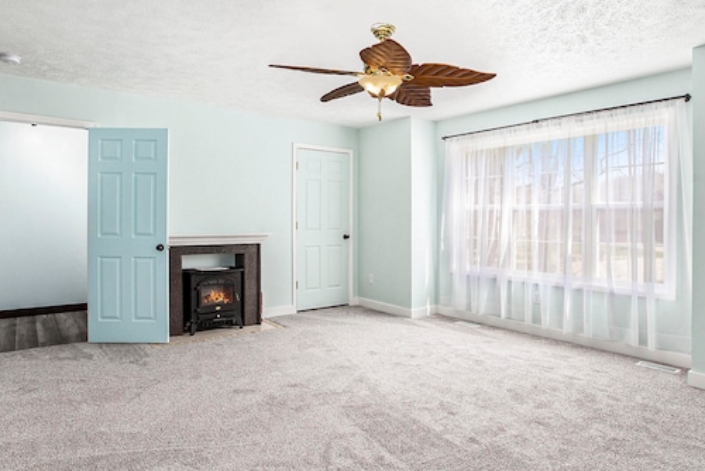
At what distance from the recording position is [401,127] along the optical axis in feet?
19.9

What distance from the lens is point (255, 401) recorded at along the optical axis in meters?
3.21

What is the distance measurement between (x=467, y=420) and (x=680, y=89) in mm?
3311

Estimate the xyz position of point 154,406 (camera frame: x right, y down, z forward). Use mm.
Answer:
(-1288, 1114, 3118)

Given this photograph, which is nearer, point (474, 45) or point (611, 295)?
point (474, 45)

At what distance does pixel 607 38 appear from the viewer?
3.29 m

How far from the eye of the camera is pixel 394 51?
244 centimetres

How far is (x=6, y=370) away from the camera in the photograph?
388 cm

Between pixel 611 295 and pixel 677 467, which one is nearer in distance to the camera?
pixel 677 467

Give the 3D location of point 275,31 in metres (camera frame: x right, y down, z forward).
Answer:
(-0.53, -1.40, 3.25)

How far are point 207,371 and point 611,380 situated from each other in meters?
3.16

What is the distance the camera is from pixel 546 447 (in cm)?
254

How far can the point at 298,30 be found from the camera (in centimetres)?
322

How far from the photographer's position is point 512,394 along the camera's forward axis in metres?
3.31

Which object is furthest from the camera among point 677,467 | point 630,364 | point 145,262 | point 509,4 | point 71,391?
point 145,262

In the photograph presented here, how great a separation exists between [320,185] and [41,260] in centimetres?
379

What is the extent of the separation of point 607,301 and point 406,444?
2.81 meters

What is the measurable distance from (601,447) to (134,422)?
2667 mm

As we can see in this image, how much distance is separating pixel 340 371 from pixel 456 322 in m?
2.28

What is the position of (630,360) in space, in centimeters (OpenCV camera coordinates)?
(245, 110, 414)

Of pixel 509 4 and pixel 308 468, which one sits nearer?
pixel 308 468

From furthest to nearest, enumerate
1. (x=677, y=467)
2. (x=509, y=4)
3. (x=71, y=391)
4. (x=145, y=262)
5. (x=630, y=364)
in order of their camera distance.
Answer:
(x=145, y=262) → (x=630, y=364) → (x=71, y=391) → (x=509, y=4) → (x=677, y=467)

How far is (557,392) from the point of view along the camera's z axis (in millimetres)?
3351
